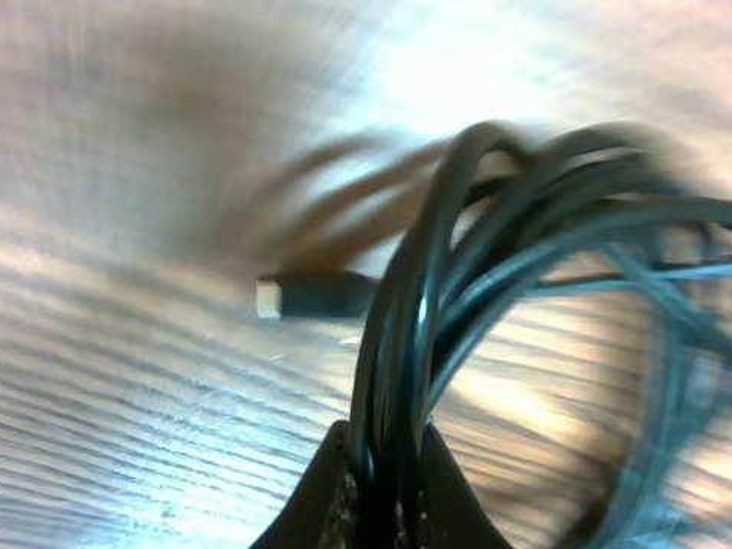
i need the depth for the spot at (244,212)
121 millimetres
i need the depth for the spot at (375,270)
130 millimetres
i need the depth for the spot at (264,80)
116 millimetres
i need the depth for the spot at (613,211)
127 millimetres
